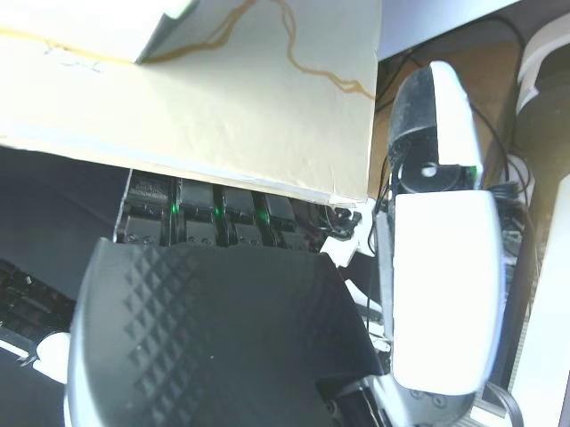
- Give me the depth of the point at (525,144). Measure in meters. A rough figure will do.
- 0.64 meters from the camera.
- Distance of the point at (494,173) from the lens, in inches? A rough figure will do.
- 22 inches from the camera.
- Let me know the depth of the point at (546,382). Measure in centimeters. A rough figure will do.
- 51 centimeters or so.
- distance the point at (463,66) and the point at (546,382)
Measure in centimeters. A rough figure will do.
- Close to 67 centimeters.
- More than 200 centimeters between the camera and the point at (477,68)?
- No
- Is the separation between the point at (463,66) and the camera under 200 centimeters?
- Yes
